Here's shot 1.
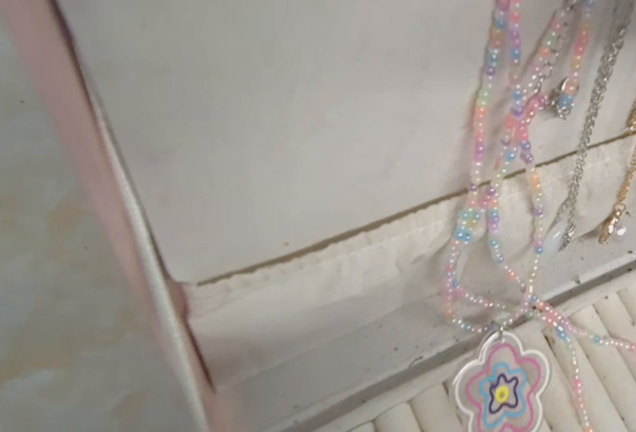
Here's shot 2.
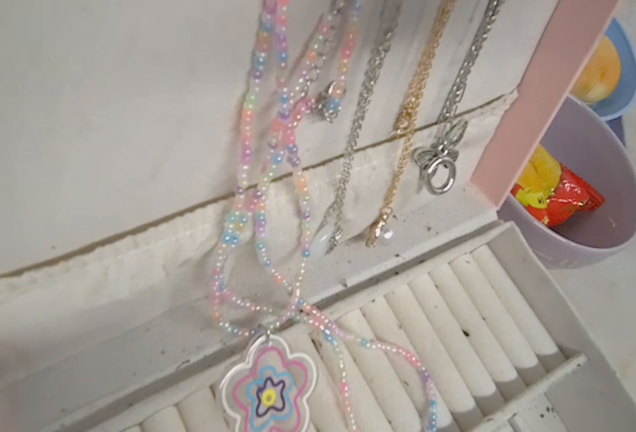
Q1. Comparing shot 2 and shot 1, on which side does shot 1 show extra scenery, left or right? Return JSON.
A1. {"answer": "left"}

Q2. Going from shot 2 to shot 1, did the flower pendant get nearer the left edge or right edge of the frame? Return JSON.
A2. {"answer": "right edge"}

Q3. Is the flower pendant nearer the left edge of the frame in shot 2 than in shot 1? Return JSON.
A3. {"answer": "yes"}

